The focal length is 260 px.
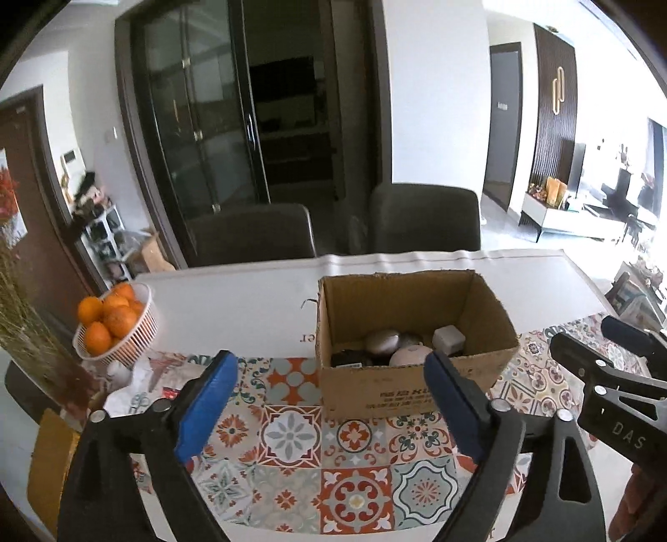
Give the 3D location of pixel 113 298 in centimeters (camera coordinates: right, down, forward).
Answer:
(-47.4, 3.2, 41.0)

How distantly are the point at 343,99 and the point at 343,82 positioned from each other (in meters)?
0.107

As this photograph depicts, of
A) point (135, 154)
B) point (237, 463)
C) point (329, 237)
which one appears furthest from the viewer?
point (329, 237)

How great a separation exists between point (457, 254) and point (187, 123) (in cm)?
157.5

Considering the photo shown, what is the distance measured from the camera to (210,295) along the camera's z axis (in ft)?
1.894

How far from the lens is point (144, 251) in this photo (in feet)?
4.507

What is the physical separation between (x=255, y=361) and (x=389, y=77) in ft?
4.346

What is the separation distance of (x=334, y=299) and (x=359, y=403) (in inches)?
5.94

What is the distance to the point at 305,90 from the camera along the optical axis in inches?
97.94

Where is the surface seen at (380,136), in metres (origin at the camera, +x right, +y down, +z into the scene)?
(0.262, -0.769, 1.162)

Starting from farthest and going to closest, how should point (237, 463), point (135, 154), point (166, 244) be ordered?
point (166, 244), point (135, 154), point (237, 463)

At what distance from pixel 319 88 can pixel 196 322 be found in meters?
3.150

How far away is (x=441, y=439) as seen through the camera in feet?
0.956

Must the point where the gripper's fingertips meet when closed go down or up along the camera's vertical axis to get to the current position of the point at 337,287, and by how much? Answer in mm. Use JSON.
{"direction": "up", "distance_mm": 29}

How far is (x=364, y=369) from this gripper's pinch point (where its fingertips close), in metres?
0.117

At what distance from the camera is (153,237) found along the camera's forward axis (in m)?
1.437

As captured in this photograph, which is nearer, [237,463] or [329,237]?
[237,463]

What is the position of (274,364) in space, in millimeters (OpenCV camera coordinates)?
(-98, 140, 420)

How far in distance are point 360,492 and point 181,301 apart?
56.8 centimetres

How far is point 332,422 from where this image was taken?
33.5cm

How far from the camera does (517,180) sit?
2.098 meters

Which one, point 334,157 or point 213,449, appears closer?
point 213,449

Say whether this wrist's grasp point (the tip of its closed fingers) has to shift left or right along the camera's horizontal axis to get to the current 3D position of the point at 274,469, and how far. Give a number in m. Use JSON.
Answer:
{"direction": "left", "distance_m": 0.077}

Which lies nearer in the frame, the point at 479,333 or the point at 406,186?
the point at 479,333

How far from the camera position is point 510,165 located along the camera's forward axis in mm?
2507

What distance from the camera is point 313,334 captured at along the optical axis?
466mm

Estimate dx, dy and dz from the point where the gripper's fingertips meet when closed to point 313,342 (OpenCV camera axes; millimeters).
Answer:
(-31, 72, 321)
